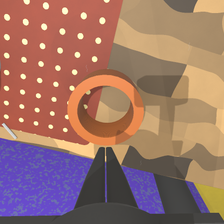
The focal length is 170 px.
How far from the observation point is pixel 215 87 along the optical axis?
10.44 inches

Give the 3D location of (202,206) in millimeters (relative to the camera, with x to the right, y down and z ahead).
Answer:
(351, 370, 679)

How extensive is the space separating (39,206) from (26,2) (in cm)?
51.9

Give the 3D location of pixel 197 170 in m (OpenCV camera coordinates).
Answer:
(0.160, 0.110, 0.327)

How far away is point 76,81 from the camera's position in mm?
262

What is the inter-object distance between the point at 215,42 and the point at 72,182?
58.6 centimetres

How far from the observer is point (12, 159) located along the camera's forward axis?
633mm

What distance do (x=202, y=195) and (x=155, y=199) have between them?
3.282 ft

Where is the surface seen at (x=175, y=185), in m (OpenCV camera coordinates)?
(0.183, 0.212, 0.503)

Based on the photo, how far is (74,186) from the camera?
0.601 metres

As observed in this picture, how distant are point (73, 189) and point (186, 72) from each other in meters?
0.525

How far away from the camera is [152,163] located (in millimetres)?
321

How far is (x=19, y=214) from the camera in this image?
18.33 inches

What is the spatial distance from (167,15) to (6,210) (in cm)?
59.2

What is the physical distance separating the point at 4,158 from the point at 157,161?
581mm

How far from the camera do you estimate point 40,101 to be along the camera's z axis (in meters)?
0.275

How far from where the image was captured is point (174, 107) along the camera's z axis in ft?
0.912

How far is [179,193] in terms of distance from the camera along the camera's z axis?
47.4 centimetres
